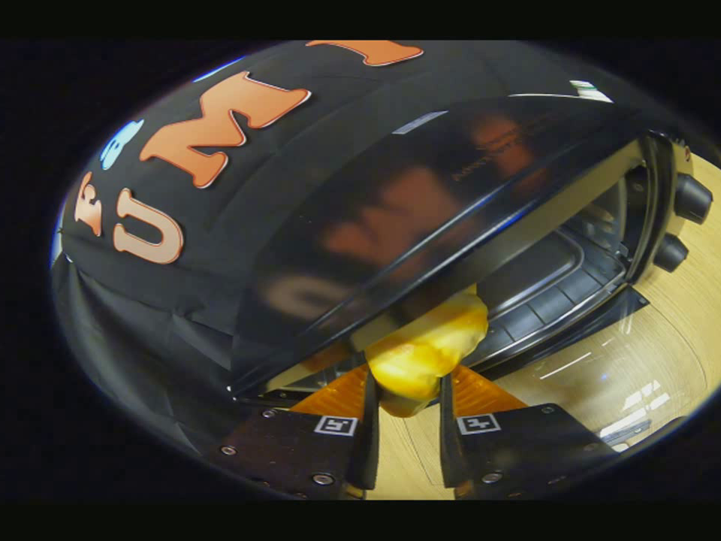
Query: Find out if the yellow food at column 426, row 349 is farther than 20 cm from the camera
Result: No
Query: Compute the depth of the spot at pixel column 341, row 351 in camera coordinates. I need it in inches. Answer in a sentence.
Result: The z-distance from the camera to the spot at pixel column 341, row 351 is 3.9 in.
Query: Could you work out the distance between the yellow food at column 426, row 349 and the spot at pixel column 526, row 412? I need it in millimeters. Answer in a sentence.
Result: The 3D distance between the yellow food at column 426, row 349 and the spot at pixel column 526, row 412 comes to 55 mm.
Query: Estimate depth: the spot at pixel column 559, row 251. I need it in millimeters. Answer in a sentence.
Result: The spot at pixel column 559, row 251 is at a depth of 153 mm.
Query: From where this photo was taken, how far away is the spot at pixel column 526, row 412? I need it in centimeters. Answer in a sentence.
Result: From the lens, the spot at pixel column 526, row 412 is about 5.5 cm away.
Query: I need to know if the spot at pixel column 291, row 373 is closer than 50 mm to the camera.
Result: No
